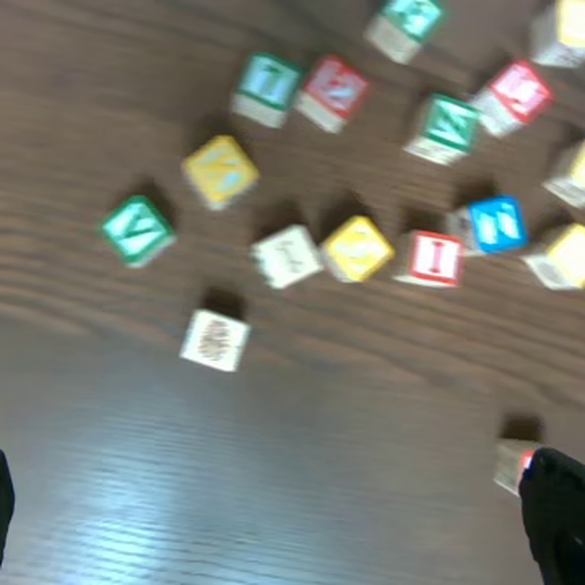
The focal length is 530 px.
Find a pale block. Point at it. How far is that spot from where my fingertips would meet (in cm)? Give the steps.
Where the fingertips would meet: pixel (256, 479), depth ~ 9.5 cm
Pale block: pixel (216, 333), depth ~ 30.7 cm
Ahead = object depth - fingertip depth = 30.7 - 9.5 = 21.2 cm
Right of the fingertips ~ -2.5 cm
Down from the fingertips ~ -1.0 cm
Total distance = sqrt(ahead**2 + right**2 + down**2) = sqrt(21.2**2 + (-2.5)**2 + (-1.0)**2) = 21.4 cm
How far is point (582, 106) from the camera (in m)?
0.367
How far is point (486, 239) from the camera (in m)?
0.326
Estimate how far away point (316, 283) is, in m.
0.345
